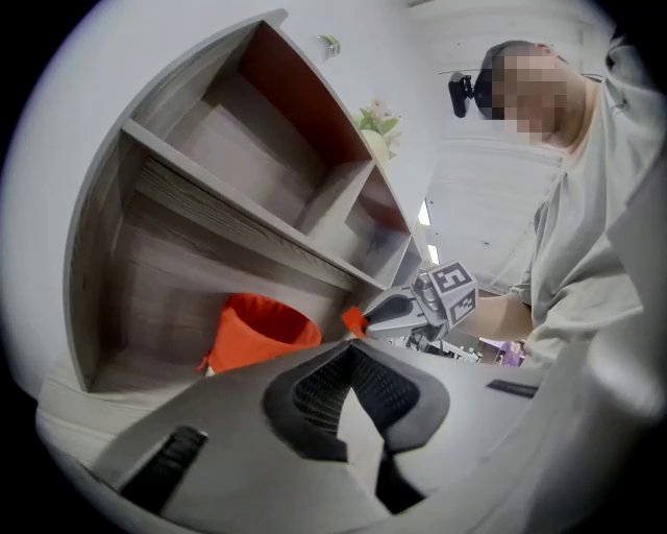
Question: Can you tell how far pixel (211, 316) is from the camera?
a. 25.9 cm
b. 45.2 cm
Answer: a

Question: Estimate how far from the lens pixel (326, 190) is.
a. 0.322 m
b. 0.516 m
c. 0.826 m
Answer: a

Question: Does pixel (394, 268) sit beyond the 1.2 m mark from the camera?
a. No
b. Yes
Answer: a

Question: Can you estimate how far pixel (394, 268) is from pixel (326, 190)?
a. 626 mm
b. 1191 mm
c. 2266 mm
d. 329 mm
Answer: d

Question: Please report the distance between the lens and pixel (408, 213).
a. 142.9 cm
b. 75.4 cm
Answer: b

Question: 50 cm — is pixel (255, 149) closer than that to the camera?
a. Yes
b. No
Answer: a

